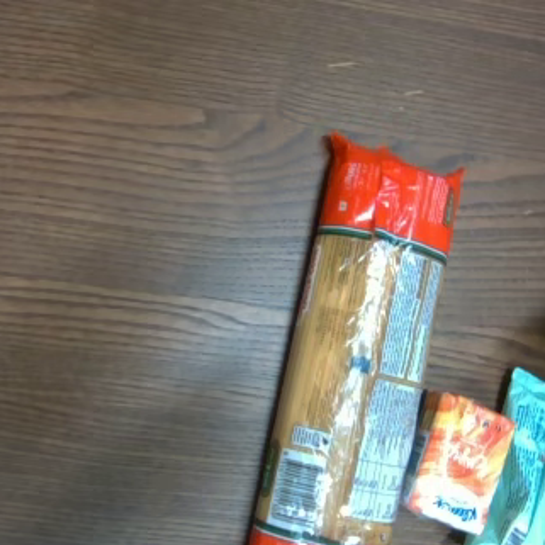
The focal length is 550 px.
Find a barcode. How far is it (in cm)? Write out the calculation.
Position in the image: (296, 494)
Edge pixels: (290, 529), (304, 453)
Size in the image = √((304 - 290)² + (529 - 453)²) = 77 px
Physical size ≈ 4.3 cm
Depth = focal length · physical size / size in the image = 550 · 4.3 / 77 = 30.7 cm
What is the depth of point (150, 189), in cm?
35.1
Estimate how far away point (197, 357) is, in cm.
34.6
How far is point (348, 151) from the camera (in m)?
0.35
